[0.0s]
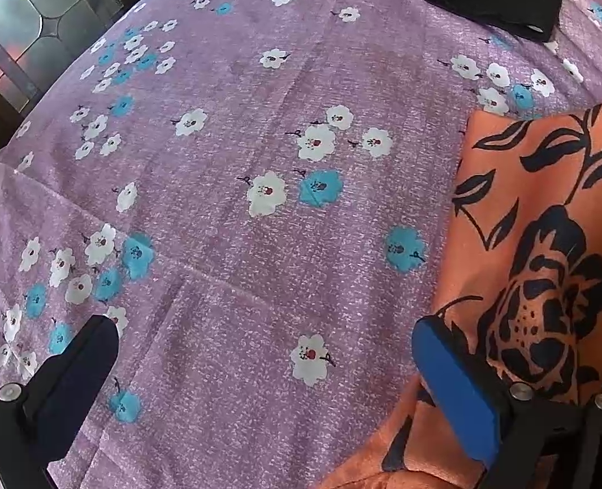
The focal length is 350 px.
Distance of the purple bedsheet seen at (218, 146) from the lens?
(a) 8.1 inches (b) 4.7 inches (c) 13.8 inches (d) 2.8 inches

(a)

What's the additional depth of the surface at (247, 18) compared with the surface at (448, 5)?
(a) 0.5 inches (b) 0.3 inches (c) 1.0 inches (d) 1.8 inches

(d)

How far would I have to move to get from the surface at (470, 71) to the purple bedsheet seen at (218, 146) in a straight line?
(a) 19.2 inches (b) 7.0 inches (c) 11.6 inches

(b)

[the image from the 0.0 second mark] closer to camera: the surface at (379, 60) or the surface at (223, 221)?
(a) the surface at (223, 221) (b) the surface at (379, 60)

(a)

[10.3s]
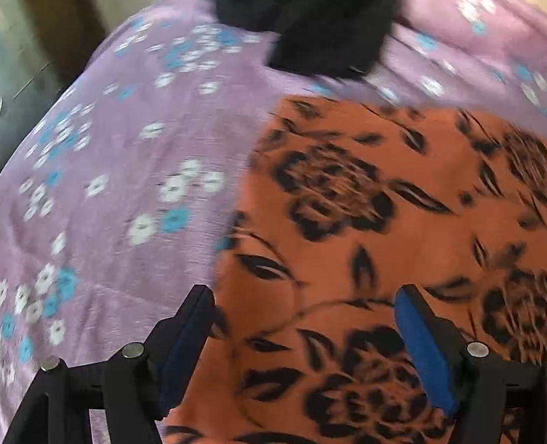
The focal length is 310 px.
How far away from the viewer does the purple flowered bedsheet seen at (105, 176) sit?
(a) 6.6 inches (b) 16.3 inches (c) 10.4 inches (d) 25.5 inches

(c)

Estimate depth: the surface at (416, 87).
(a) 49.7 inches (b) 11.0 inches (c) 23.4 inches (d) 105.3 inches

(b)

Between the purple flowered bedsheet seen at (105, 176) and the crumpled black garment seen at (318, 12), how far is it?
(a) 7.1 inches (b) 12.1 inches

(b)

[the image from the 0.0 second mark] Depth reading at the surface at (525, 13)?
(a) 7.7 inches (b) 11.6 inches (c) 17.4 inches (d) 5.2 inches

(a)

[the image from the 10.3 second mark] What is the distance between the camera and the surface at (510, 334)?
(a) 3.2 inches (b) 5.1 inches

(b)

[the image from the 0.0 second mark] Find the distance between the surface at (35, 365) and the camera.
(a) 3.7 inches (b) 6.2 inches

(b)

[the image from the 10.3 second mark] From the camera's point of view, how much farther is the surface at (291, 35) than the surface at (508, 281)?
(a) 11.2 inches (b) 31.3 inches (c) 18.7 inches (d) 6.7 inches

(d)

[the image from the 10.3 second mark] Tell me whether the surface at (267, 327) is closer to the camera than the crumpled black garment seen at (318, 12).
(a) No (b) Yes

(b)

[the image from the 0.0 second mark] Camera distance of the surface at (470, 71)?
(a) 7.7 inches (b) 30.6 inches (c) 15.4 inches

(a)

